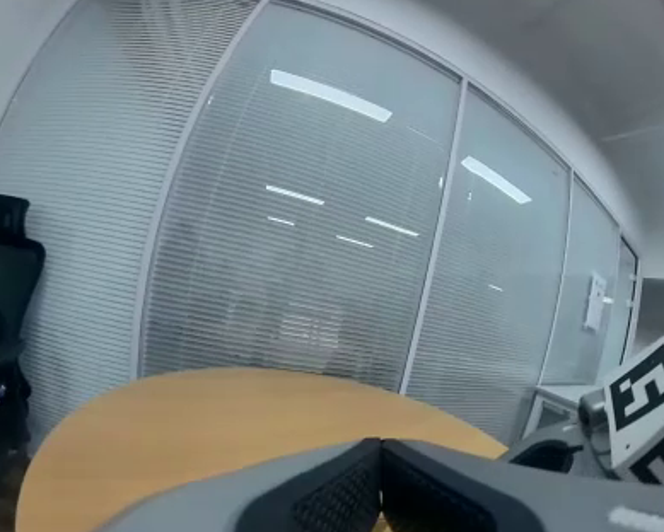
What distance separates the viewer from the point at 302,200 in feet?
3.342

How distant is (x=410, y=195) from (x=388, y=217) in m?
0.158

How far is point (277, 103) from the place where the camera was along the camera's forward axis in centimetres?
102.2

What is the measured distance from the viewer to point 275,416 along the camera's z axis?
1.768 ft

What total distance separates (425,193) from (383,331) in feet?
2.165

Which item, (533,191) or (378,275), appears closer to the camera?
(378,275)

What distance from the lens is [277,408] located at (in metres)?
0.590

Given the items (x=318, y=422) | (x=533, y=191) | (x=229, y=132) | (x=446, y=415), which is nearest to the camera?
(x=318, y=422)

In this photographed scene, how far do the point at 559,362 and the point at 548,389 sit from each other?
32.4 centimetres

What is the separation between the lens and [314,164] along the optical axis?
1038 millimetres

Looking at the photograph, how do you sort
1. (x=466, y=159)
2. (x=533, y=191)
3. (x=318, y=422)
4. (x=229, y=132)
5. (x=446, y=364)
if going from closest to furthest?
(x=318, y=422) → (x=229, y=132) → (x=446, y=364) → (x=466, y=159) → (x=533, y=191)

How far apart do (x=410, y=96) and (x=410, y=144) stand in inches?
10.92

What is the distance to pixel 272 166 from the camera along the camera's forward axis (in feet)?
3.293

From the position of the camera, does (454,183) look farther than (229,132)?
Yes

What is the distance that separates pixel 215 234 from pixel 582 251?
239.0 cm

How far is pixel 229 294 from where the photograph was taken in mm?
941

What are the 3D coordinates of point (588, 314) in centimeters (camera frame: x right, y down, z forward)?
(206.5, 31.2, 145.8)

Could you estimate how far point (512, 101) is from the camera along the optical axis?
1361mm

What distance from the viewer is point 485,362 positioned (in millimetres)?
1157

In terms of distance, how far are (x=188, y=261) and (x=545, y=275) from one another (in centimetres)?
190.5

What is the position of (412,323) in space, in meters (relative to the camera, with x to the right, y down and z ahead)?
(0.353, 0.249, 1.080)

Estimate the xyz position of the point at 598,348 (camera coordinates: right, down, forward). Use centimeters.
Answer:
(240.7, 66.0, 151.4)
